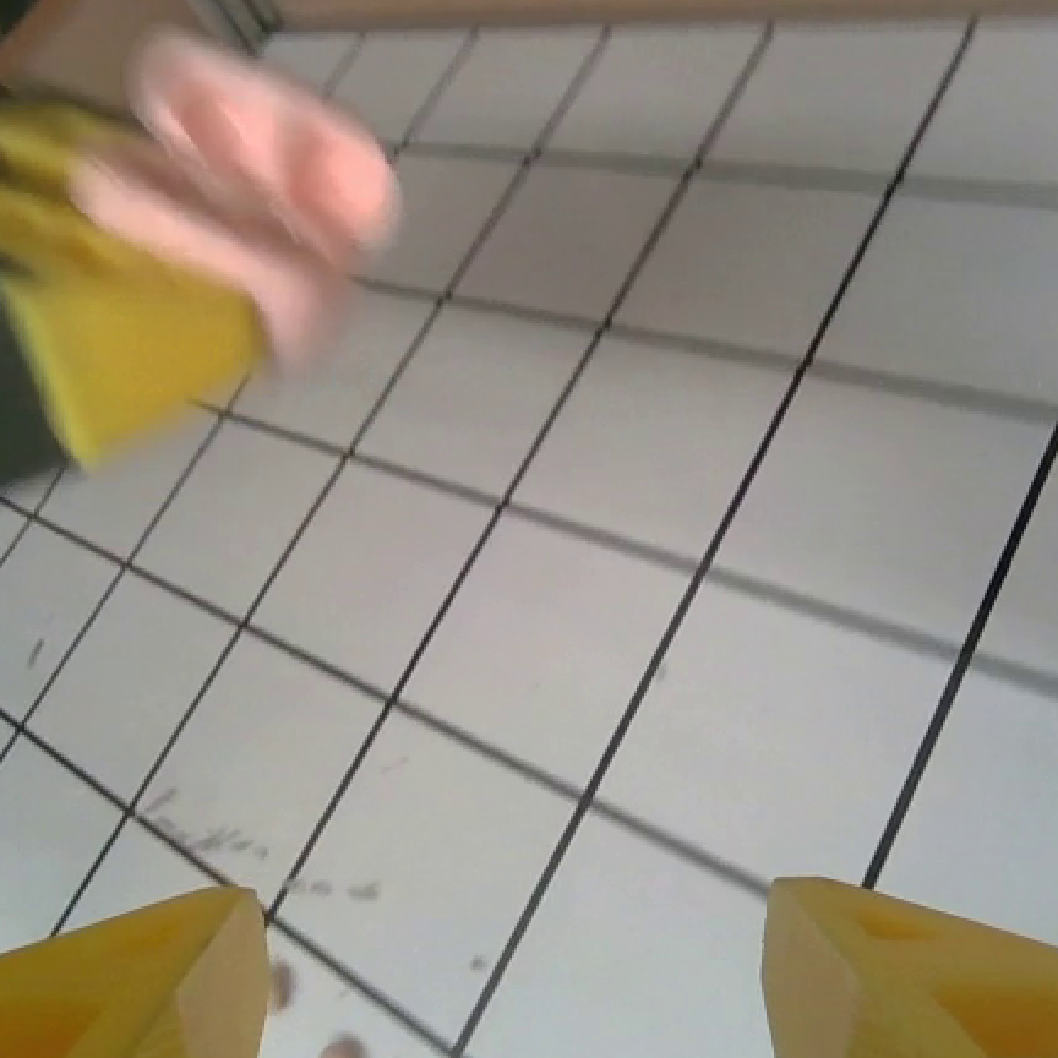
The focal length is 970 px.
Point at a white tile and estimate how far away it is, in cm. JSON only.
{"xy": [544, 645], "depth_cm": 39.6}
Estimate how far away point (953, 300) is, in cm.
38.8
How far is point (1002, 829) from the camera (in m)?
0.30
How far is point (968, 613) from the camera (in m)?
0.33
